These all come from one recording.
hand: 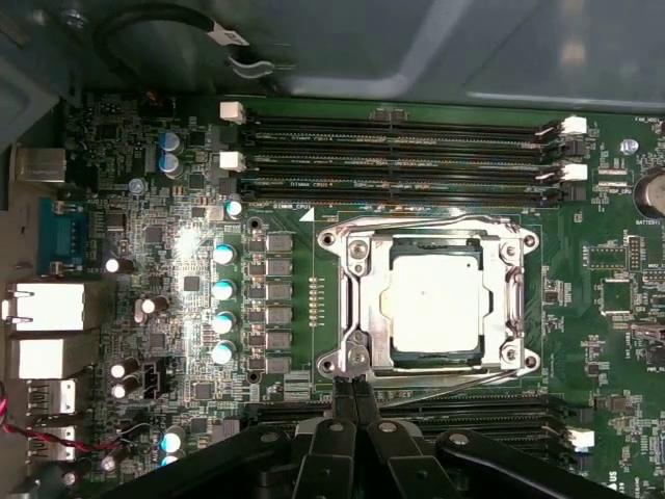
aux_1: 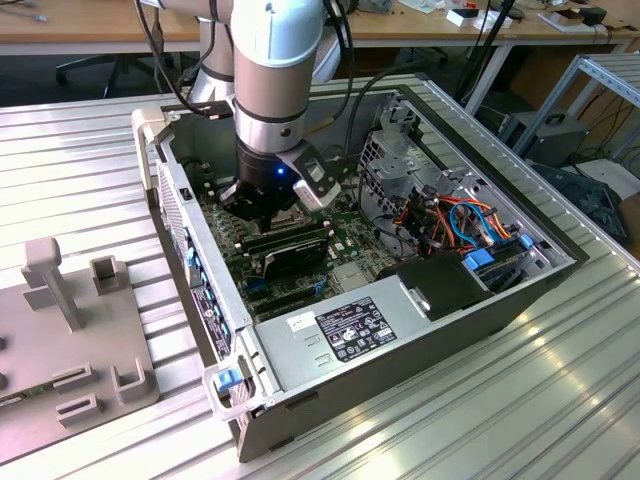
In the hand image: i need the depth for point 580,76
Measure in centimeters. approximately 16.8cm
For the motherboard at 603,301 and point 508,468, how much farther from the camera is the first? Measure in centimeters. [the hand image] approximately 10.7cm
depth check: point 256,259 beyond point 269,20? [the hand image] yes
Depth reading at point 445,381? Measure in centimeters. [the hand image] approximately 18.8cm
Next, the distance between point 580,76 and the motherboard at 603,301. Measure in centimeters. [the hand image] approximately 10.5cm
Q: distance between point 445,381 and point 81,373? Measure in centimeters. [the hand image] approximately 15.5cm
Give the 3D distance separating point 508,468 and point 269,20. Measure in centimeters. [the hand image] approximately 14.9cm
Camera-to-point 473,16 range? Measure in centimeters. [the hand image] approximately 12.9cm
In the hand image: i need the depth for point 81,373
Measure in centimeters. approximately 16.4cm
